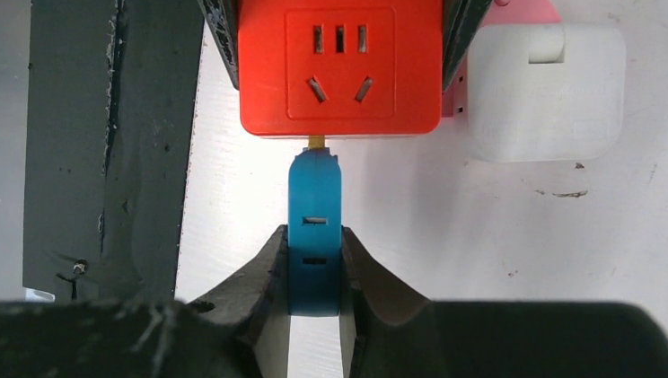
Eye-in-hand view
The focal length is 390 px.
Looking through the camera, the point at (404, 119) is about 11.7 cm away.
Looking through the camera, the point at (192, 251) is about 26.4 cm away.
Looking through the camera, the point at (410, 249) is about 24.0 cm away.
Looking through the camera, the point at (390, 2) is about 11.1 cm away.
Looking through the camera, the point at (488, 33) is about 17.0 cm away.
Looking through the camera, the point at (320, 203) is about 12.1 cm away.
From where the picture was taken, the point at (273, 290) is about 9.7 cm away.
